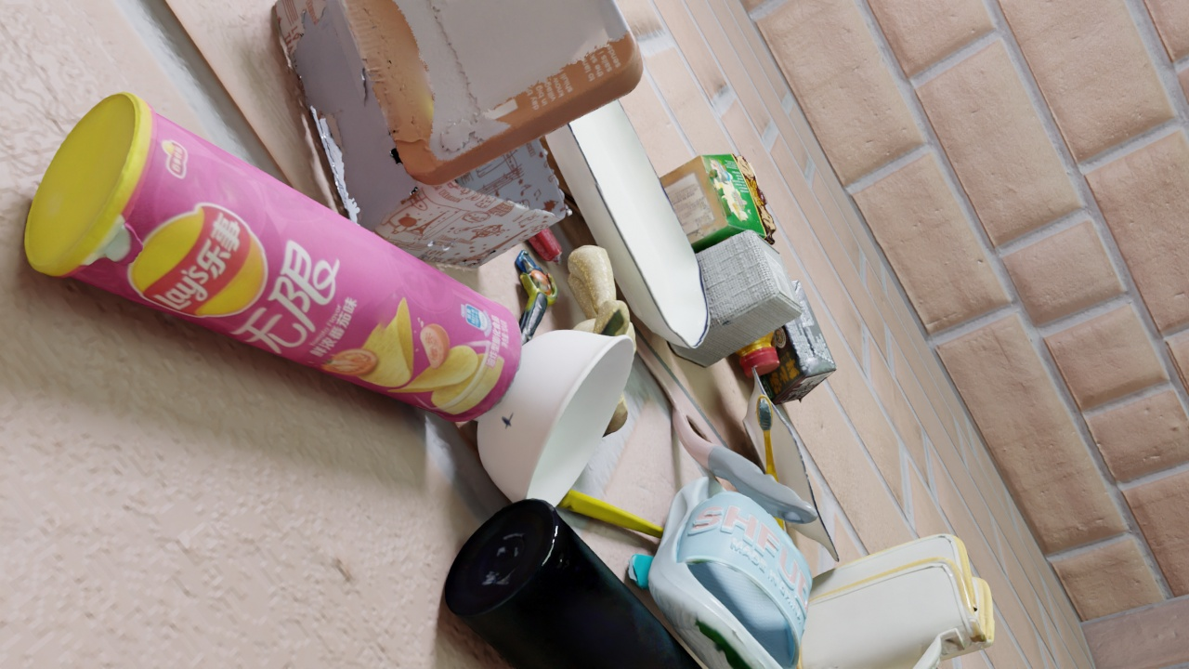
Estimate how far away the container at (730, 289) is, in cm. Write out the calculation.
Opposite edges: (670, 346), (791, 281)
Physical size across the view ≈ 13.5 cm
Size in the image = √((791 − 670)² + (346 − 281)²) = 137 px
Focal length ≈ 850 px
Depth = focal length × physical size ÷ size in the image = 850 × 13.5 ÷ 137 = 83.8 cm
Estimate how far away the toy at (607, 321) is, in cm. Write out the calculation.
Opposite edges: (588, 245), (619, 430)
Physical size across the view ≈ 13.3 cm
Size in the image = √((619 − 588)² + (430 − 245)²) = 188 px
Depth = focal length × physical size ÷ size in the image = 850 × 13.3 ÷ 188 = 60.1 cm
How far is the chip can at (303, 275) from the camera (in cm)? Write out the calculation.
Opposite edges: (46, 169), (522, 341)
Physical size across the view ≈ 22.6 cm
Size in the image = √((522 − 46)² + (341 − 169)²) = 506 px
Depth = focal length × physical size ÷ size in the image = 850 × 22.6 ÷ 506 = 38.0 cm
